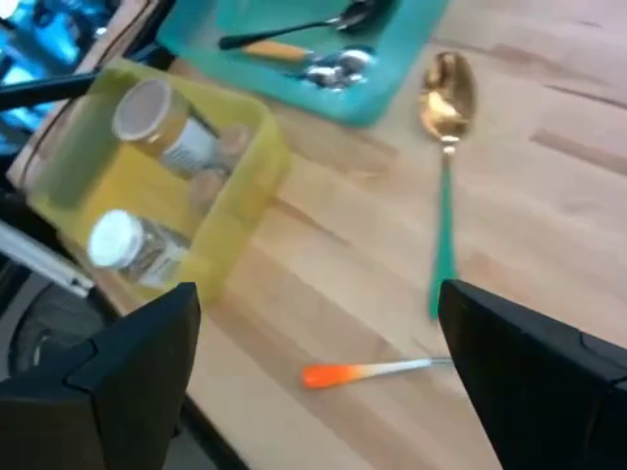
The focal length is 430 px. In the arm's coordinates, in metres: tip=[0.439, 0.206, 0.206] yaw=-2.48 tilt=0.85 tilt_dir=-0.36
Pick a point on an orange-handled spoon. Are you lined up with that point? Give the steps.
Orange-handled spoon: at (359, 374)
Where the gripper would land, going straight down: (467, 352)
Gap right in the picture ≈ -0.074 m
Gap up in the picture ≈ -0.013 m
Picture right, in the arm's axes = (cos(yaw), sin(yaw)) = (cos(-2.48), sin(-2.48)) = (-0.789, -0.614)
Picture up, in the arm's axes = (-sin(yaw), cos(yaw)) = (0.614, -0.789)
Move = gap right · picture right + gap up · picture up = -0.074 · (-0.789, -0.614) + (-0.013) · (0.614, -0.789) = (0.050, 0.056) m
New position = tip + move = (0.439, 0.206) + (0.050, 0.056) = (0.489, 0.262) m
Length of the move = √(0.050² + 0.056²) = 0.075 m
Lined up (within 0.02 m)? 0.075 ≥ 0.02, so no
